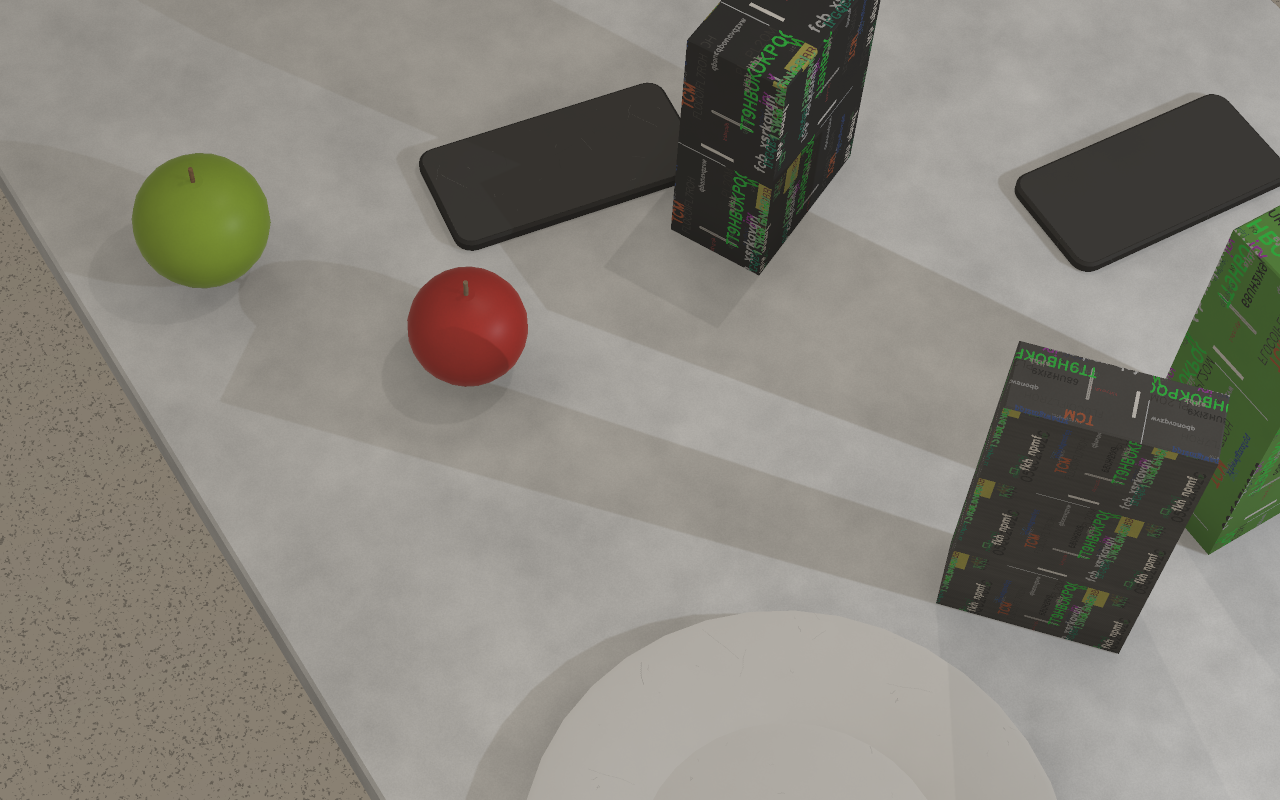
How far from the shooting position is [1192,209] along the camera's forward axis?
3.865ft

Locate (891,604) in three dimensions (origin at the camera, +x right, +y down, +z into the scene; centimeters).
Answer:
(12.6, 10.2, 104.2)

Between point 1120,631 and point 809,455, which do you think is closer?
point 1120,631

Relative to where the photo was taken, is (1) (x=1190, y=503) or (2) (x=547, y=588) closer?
(1) (x=1190, y=503)

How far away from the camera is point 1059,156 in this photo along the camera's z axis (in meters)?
1.206

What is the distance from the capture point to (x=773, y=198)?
43.21 inches

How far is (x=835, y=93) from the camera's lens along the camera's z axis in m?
1.104

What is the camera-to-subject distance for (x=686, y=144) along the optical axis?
109.9 centimetres

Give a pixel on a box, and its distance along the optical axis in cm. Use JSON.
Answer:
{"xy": [1080, 495], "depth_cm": 92.8}

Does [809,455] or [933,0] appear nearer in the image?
[809,455]

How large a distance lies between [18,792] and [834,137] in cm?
90.6

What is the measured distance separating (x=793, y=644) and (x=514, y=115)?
1.229 ft

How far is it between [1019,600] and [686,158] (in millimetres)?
293

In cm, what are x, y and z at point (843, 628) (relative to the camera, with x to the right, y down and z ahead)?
(9.9, 11.2, 101.5)

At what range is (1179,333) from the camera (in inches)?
44.90

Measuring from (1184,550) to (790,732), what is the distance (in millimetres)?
233

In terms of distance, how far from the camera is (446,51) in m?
1.231

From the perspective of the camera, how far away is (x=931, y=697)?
3.281 ft
